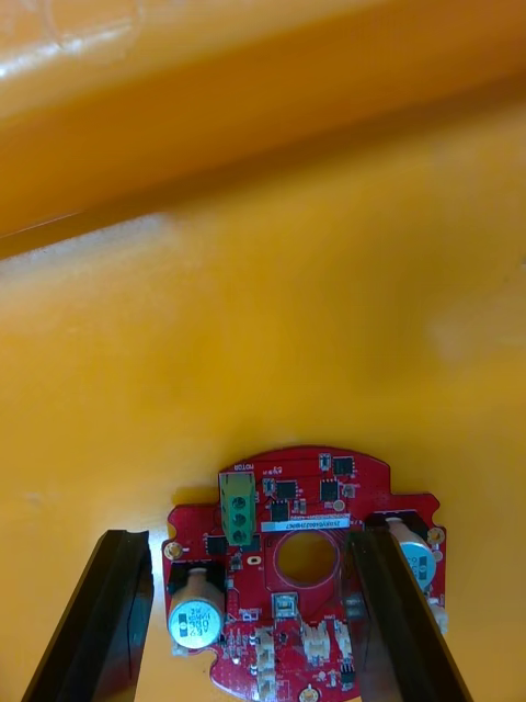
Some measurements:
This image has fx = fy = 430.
In this image, the depth of the board seen at <295, 514> is roughly 0.14 meters.
The camera depth at pixel <102, 22> is 0.10 meters.
Pixel <72, 195> lies at roughly 0.11 meters from the camera.
